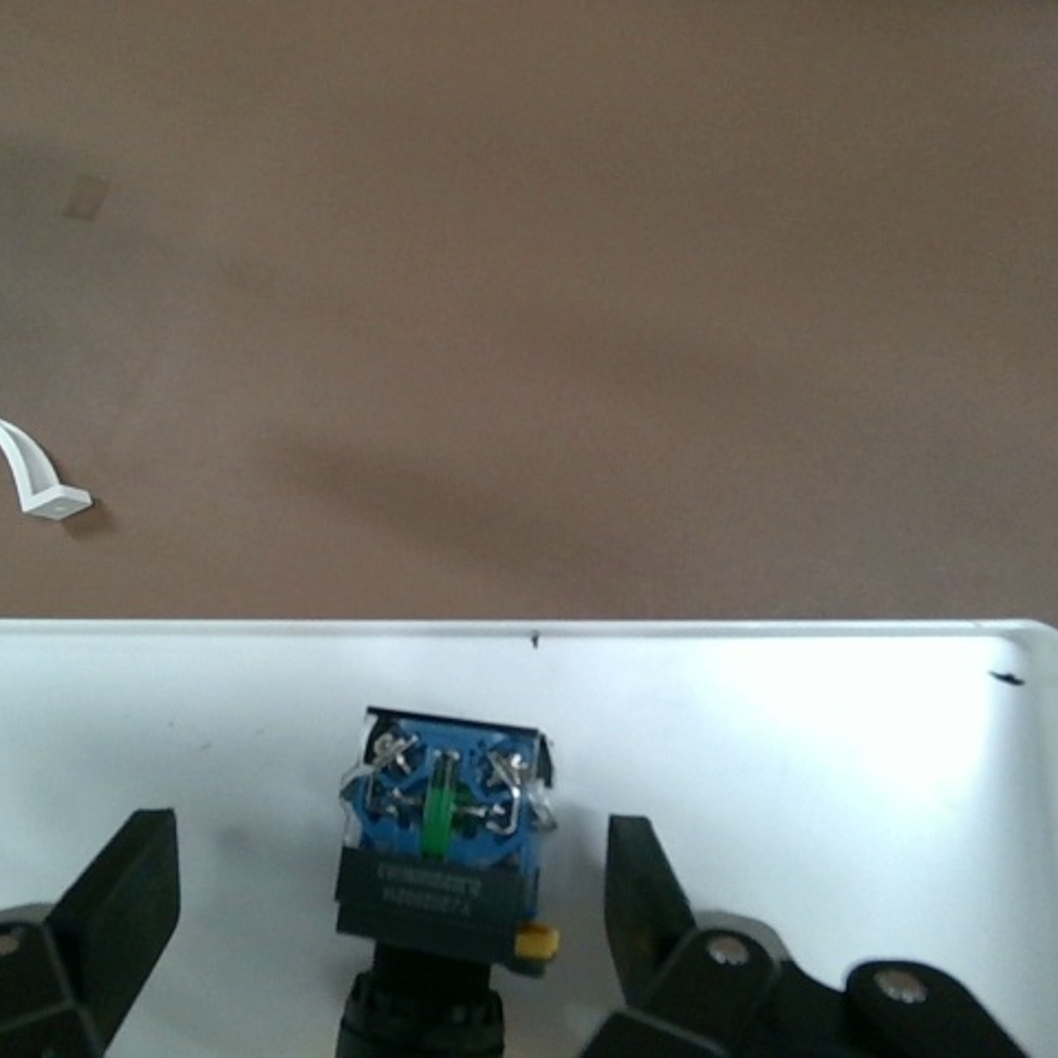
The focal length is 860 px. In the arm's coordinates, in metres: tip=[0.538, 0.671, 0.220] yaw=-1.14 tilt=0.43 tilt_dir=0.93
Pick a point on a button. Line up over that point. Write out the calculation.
Button: at (386, 856)
Going straight down, the gripper lands at: (399, 842)
Gap right in the picture ≈ 0.002 m
Gap up in the picture ≈ -0.001 m
Picture right, in the arm's axes = (cos(yaw), sin(yaw)) = (cos(-1.14), sin(-1.14)) = (0.418, -0.909)
Picture up, in the arm's axes = (-sin(yaw), cos(yaw)) = (0.909, 0.418)
Move = gap right × picture right + gap up × picture up = 0.002 × (0.418, -0.909) + (-0.001) × (0.909, 0.418) = (0.000, -0.002) m
New position = tip + move = (0.538, 0.671) + (0.000, -0.002) = (0.538, 0.669) m
Distance to move = √(0.000² + (-0.002)²) = 0.002 m
Lined up before moving (within 0.02 m)? 0.002 < 0.02, so yes
